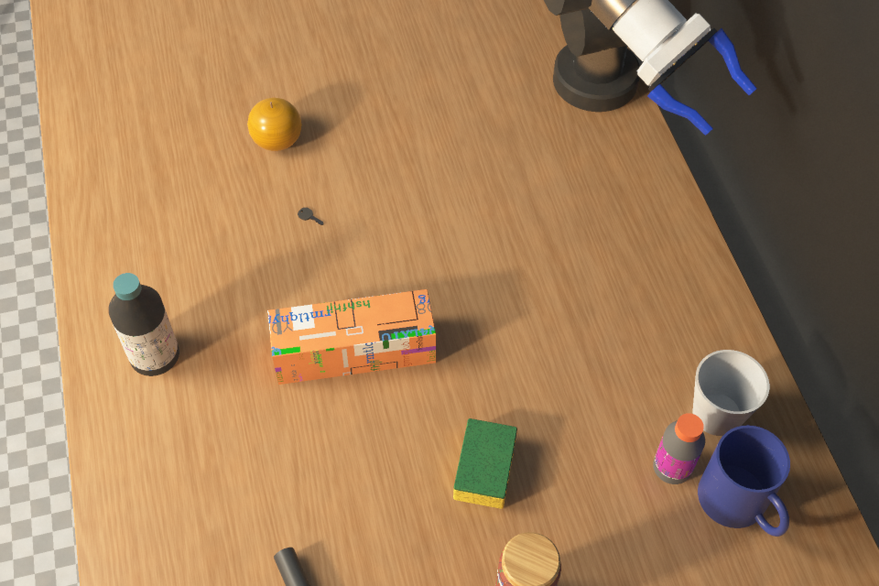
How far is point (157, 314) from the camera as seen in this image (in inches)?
52.30

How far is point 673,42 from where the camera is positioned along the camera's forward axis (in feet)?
4.172

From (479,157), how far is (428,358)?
0.352 metres

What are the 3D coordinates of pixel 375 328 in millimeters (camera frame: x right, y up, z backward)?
(-78, -43, -1372)

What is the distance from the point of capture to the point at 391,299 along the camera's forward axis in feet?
4.578

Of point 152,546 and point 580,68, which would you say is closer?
point 152,546

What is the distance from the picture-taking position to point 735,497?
1245 mm

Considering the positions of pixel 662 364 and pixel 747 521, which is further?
pixel 662 364

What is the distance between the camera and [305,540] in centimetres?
129.4

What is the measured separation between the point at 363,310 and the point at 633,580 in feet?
1.484

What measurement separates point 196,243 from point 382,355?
33.0 cm

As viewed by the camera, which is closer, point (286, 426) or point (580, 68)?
point (286, 426)

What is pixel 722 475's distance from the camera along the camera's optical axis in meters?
1.235

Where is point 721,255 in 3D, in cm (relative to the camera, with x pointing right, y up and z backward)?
(38.6, 5.2, -152.5)

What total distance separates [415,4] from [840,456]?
3.094ft

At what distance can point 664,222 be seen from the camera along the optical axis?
1.555 meters

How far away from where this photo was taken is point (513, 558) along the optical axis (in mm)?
1145
